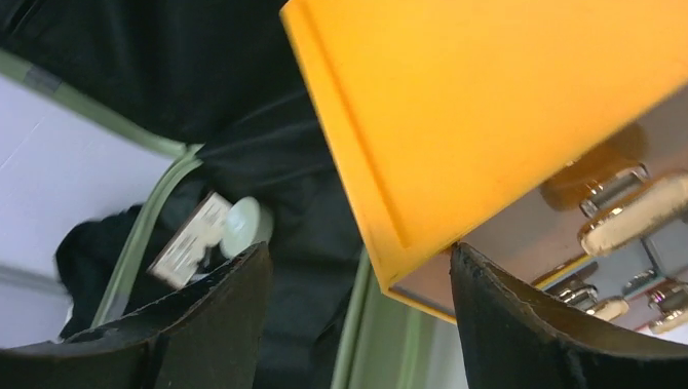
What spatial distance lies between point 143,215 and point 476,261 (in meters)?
0.544

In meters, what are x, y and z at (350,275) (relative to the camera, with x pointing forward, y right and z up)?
(0.439, 0.007, -0.081)

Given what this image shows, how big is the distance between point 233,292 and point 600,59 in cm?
13.2

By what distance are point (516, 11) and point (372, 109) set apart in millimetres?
71

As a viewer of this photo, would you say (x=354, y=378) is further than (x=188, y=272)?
No

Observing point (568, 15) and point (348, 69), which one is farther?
point (348, 69)

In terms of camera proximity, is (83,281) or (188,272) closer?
(188,272)

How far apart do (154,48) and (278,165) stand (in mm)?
166

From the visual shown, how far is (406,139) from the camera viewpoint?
0.591 feet

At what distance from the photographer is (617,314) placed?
20.1 cm

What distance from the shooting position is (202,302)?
0.304 ft

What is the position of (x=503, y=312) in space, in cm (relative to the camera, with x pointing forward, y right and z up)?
(9.1, 3.4, -2.5)

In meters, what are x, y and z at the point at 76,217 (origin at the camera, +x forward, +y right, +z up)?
(0.831, -0.489, -0.042)

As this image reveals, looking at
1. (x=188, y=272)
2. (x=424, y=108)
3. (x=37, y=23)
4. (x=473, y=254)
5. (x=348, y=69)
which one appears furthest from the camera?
(x=188, y=272)

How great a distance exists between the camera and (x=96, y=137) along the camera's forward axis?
695 millimetres

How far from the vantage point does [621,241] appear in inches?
5.64

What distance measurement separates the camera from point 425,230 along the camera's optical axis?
155 millimetres

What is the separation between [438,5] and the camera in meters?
0.200

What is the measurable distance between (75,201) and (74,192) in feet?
0.086

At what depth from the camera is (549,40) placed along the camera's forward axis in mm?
155

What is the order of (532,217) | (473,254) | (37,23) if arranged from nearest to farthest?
1. (473,254)
2. (532,217)
3. (37,23)

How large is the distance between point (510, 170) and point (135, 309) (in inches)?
21.71

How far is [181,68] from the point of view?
454mm
